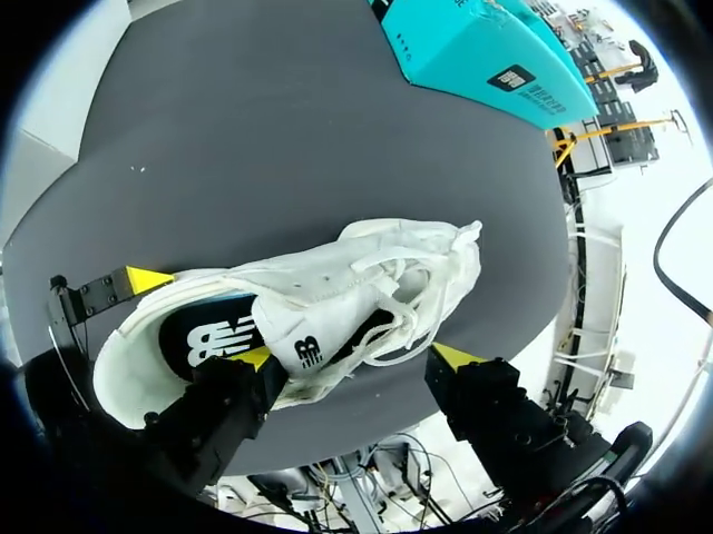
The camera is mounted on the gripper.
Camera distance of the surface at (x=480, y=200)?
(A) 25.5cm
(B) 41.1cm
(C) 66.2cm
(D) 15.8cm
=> (A) 25.5cm
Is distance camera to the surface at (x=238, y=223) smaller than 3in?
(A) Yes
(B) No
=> (B) No
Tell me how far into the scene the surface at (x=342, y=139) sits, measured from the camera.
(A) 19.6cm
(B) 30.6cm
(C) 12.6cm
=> (A) 19.6cm
